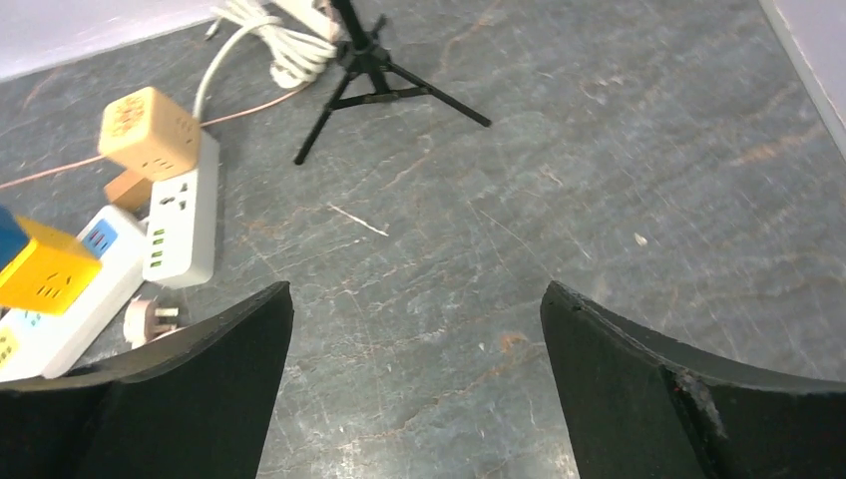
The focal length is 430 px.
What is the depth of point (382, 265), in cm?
36.4
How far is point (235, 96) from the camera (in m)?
0.476
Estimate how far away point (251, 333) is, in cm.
11.3
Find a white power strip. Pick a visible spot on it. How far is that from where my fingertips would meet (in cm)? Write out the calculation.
Where the fingertips would meet: pixel (416, 289), depth: about 15.0 cm
White power strip: pixel (184, 200), depth: about 39.9 cm
Ahead = object depth - fingertip depth = 39.9 - 15.0 = 24.9 cm
Right of the fingertips: about -21.9 cm
Down from the fingertips: about -5.5 cm
Distance = sqrt(ahead^2 + right^2 + down^2) = sqrt(24.9^2 + (-21.9)^2 + (-5.5)^2) = 33.6 cm
